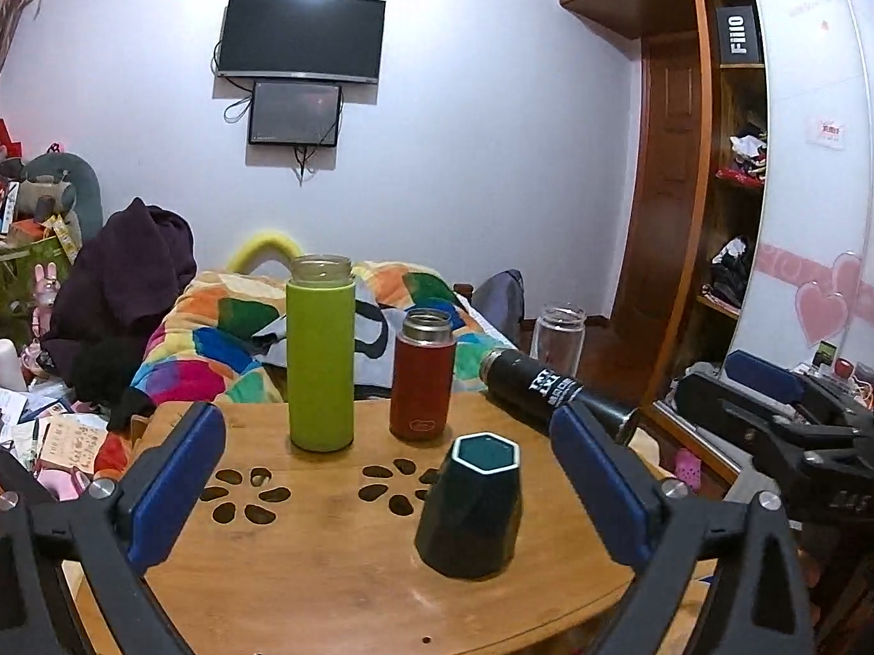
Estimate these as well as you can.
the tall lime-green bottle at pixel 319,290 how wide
5.9 cm
